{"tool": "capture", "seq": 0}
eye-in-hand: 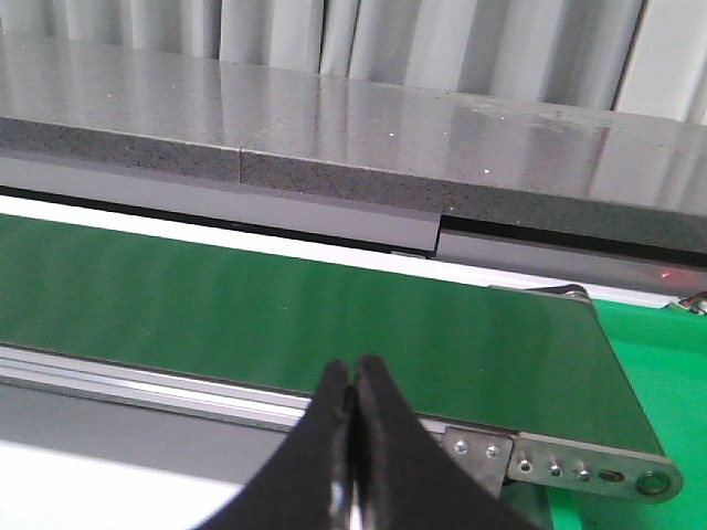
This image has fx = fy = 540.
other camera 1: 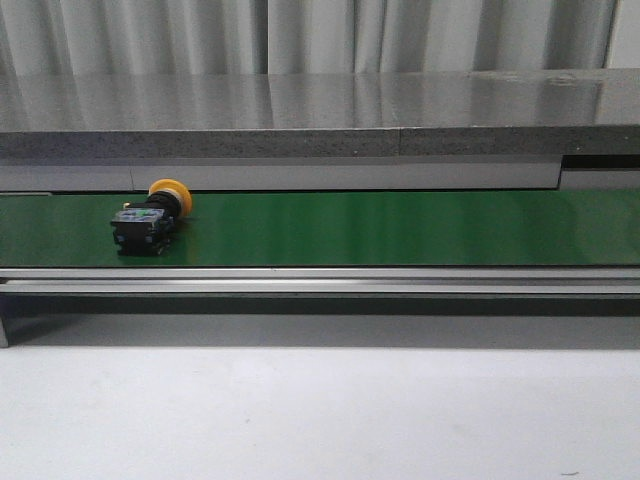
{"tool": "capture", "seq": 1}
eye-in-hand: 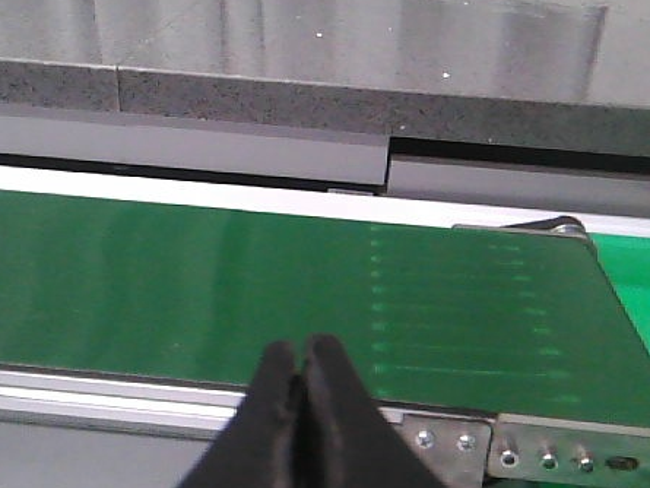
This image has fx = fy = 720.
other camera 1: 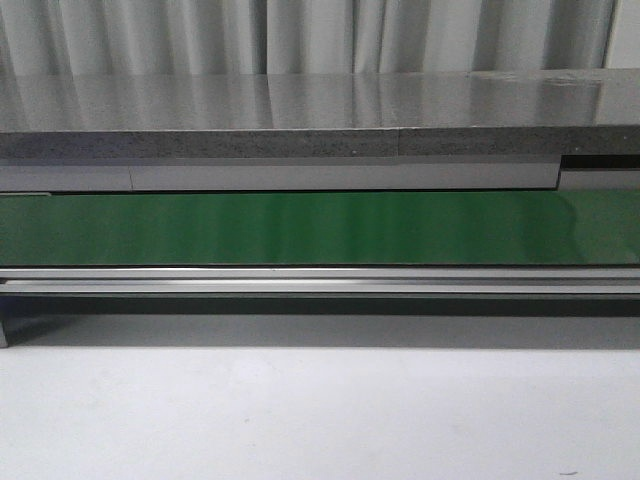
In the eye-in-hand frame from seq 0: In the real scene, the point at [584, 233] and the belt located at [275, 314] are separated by 0.359 meters, point to point.
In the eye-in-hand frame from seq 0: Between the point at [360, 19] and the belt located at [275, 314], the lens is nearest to the belt located at [275, 314].
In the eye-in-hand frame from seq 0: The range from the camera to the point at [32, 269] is 0.364 meters.
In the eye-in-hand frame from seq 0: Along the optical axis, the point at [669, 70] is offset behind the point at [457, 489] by 0.960 meters.
